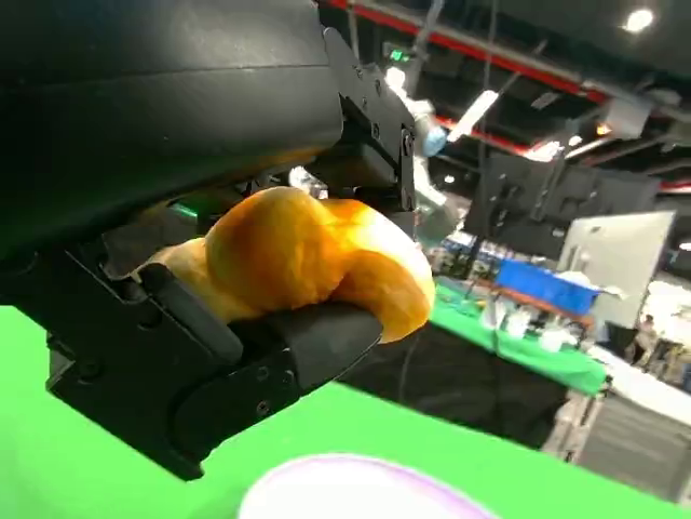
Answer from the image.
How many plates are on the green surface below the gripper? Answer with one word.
One

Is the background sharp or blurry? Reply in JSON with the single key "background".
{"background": "blurry"}

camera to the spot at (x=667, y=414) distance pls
1.019 metres

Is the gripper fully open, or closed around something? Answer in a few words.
Closed around something

